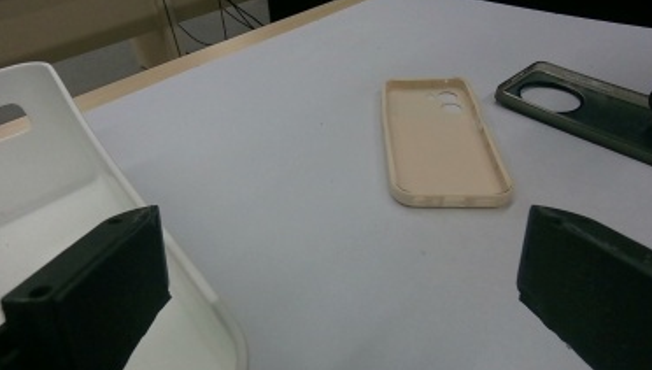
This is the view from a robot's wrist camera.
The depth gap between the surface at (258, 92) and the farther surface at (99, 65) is 1.69 m.
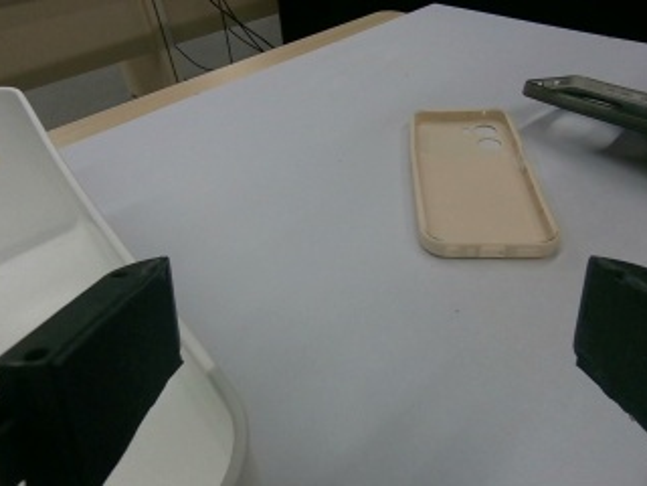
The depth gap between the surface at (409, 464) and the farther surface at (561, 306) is 0.05 m.
